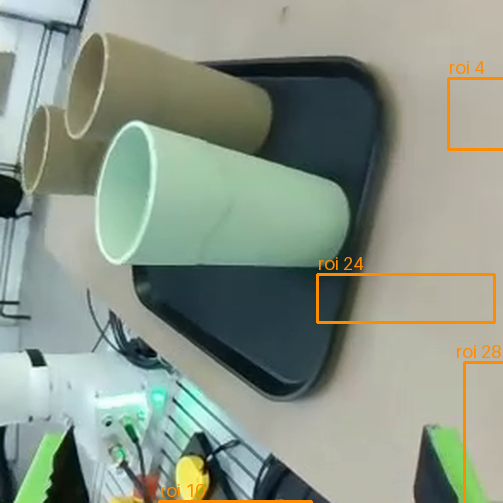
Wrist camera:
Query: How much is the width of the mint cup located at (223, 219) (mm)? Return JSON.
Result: {"estimate_mm": 74}
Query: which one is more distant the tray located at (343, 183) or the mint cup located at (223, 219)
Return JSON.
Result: {"estimate": "tray"}
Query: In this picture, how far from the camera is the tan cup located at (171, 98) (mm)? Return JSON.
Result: {"estimate_mm": 460}
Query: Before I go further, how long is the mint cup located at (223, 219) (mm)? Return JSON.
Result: {"estimate_mm": 174}
